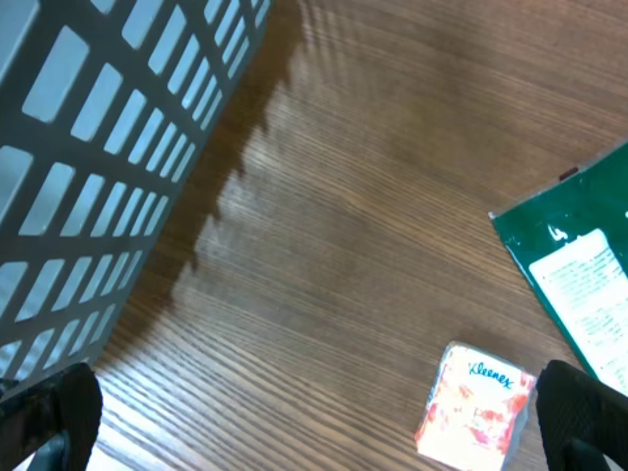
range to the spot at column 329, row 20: 31.2 centimetres.
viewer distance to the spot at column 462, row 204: 29.8 centimetres.
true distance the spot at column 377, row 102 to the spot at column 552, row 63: 13.0 centimetres.
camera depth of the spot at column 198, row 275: 30.5 centimetres.
